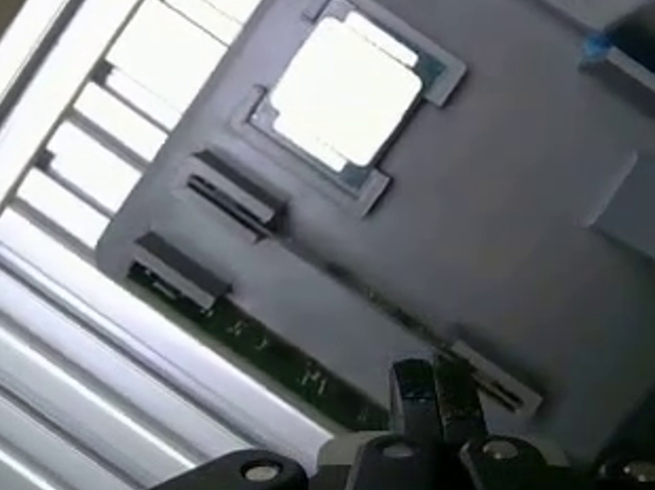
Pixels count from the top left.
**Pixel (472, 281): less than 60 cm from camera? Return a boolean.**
True

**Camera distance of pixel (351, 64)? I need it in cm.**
28.0 cm.

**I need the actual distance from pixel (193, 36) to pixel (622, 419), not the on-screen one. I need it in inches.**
Roughly 8.2 in.

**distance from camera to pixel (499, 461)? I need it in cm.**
About 11.4 cm from the camera.

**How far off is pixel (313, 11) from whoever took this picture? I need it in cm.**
That's 28.2 cm.

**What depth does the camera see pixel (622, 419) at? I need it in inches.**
That's 11.9 in.

